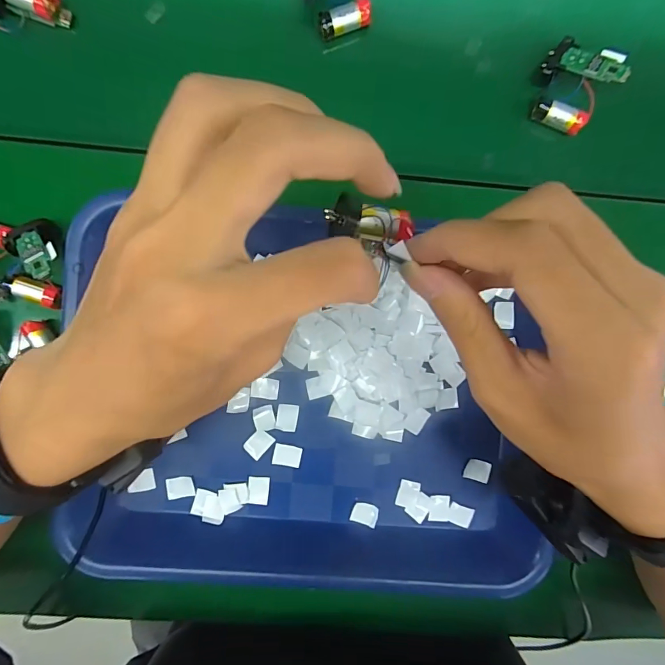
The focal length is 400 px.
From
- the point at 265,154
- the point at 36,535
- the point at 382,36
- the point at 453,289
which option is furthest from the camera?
the point at 382,36

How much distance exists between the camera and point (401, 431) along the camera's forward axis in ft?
0.986

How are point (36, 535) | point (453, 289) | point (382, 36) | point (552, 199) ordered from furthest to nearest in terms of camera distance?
point (382, 36) > point (36, 535) > point (453, 289) > point (552, 199)

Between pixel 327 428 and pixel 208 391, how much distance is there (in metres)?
0.171

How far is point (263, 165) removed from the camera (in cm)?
10.2

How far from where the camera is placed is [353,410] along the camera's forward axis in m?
0.294

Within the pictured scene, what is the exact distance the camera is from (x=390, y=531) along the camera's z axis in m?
0.321

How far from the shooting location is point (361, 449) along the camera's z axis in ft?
0.983

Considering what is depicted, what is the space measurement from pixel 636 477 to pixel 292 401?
0.202 metres

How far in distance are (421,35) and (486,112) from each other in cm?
7.4

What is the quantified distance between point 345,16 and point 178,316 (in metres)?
0.276

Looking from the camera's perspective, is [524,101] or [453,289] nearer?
[453,289]

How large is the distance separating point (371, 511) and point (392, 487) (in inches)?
0.93

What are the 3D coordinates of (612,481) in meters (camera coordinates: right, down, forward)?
(0.112, 0.060, 0.161)

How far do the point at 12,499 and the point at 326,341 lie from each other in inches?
7.46

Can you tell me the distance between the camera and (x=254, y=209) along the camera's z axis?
11.0 cm

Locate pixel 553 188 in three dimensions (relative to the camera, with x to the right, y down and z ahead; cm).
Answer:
(7.3, -4.8, 13.3)

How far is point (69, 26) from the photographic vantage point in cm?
28.0

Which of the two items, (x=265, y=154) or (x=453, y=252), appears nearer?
(x=265, y=154)

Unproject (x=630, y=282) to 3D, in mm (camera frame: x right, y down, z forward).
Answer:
(94, -16, 127)

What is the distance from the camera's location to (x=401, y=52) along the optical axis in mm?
297

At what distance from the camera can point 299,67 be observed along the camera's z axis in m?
0.297
